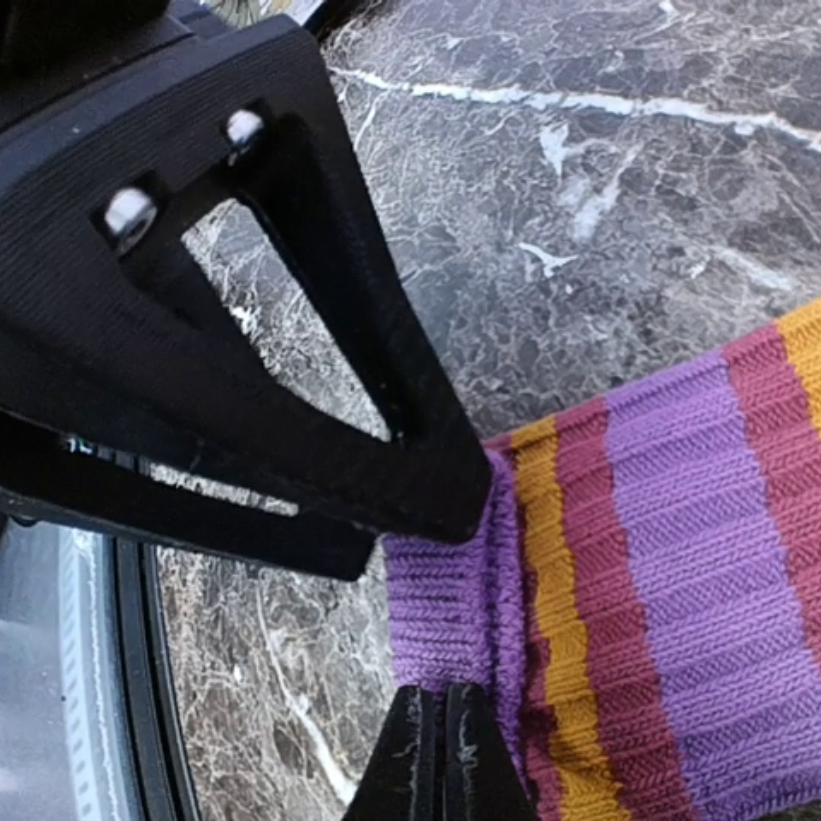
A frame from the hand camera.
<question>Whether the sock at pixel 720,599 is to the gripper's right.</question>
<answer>yes</answer>
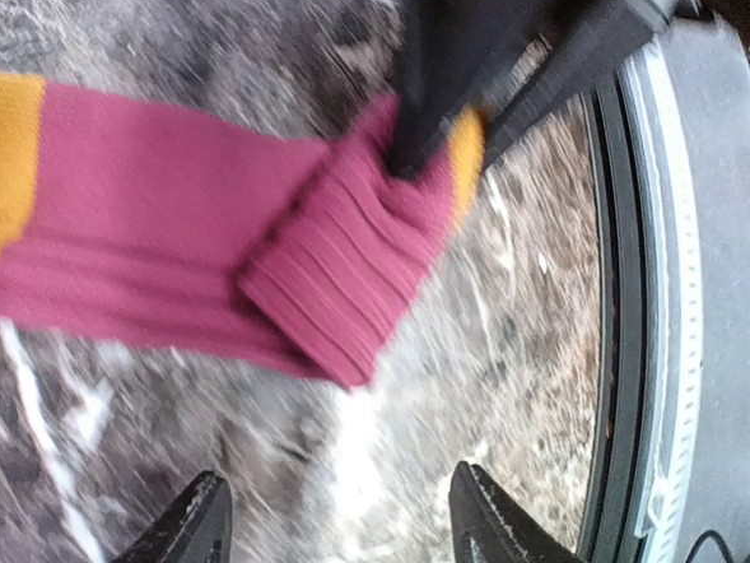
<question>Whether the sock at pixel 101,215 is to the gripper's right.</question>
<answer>no</answer>
